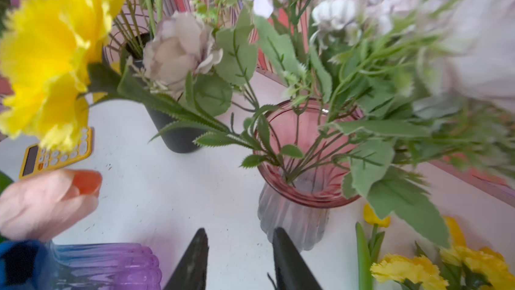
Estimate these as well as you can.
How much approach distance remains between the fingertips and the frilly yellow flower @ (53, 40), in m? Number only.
0.017
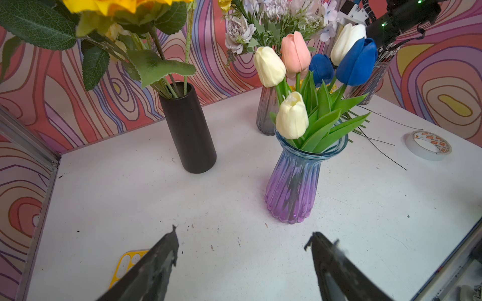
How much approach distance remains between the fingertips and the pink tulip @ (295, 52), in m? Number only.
0.169
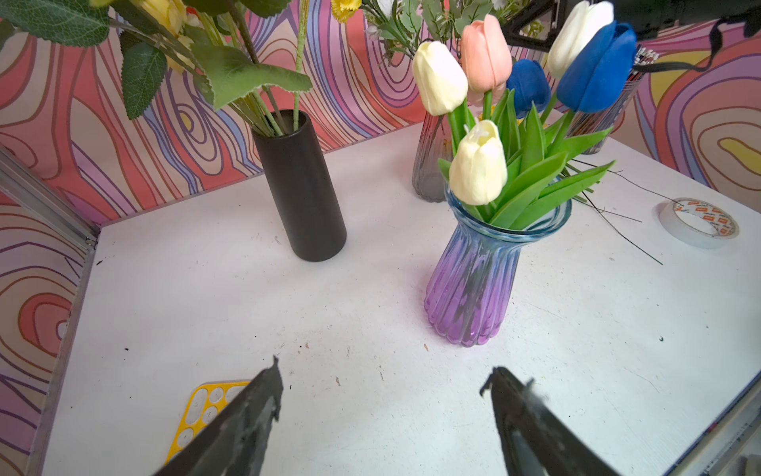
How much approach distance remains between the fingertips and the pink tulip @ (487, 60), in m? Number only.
0.154
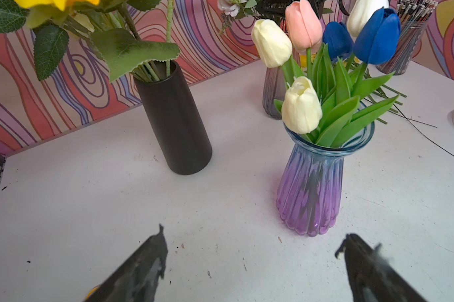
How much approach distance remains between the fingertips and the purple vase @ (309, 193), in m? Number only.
0.165
